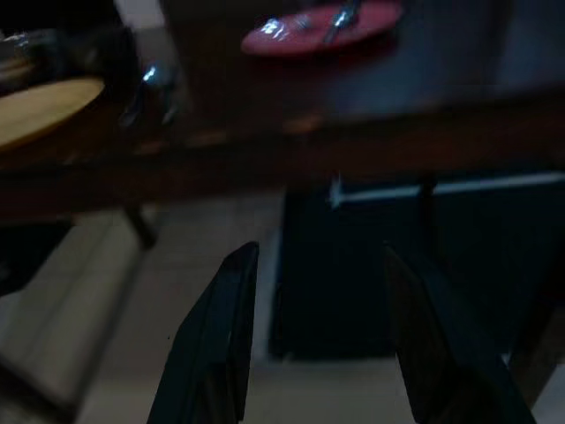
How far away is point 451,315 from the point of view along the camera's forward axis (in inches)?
2.87

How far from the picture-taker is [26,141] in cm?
38.2

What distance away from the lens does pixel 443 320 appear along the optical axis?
74 millimetres

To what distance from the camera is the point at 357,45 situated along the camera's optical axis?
0.42 metres

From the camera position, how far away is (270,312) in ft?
3.23

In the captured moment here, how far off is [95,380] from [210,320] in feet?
3.48

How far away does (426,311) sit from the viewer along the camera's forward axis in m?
0.08

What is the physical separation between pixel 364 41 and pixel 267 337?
73.9 cm

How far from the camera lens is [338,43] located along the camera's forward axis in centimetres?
41.3

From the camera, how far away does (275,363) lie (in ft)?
2.83

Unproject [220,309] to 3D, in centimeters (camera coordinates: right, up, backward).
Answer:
(-1.3, -2.2, -7.6)

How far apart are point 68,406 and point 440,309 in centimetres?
103.0

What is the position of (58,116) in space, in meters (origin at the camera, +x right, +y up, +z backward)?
(-0.252, 0.102, -0.402)

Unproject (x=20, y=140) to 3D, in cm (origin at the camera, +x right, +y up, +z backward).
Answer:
(-27.5, 7.1, -37.6)

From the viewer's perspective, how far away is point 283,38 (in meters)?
0.47
